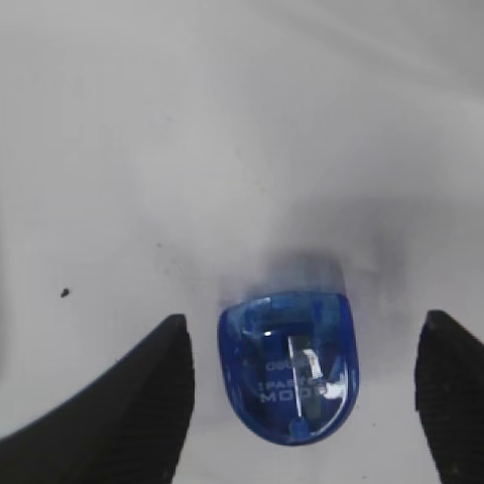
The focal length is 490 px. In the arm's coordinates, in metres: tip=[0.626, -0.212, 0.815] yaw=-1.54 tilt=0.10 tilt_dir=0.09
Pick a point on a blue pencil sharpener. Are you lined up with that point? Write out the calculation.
Blue pencil sharpener: pixel (289, 360)
Spot straight below the gripper: (301, 309)
Offset right in the image ≈ -0.003 m
Offset up in the image ≈ -0.012 m
Image right, in the arm's axes = (cos(yaw), sin(yaw)) = (cos(-1.54), sin(-1.54)) = (0.031, -1.000)
Image up, in the arm's axes = (-sin(yaw), cos(yaw)) = (1.000, 0.031)
Move = offset right × image right + offset up × image up = -0.003 × (0.031, -1.000) + (-0.012) × (1.000, 0.031) = (-0.012, 0.003) m
Goal = tip + move = (0.626, -0.212) + (-0.012, 0.003) = (0.614, -0.209) m
Length of the move = √((-0.012)² + 0.003²) = 0.012 m
Lined up (within 0.02 m)? 0.012 < 0.02, so yes
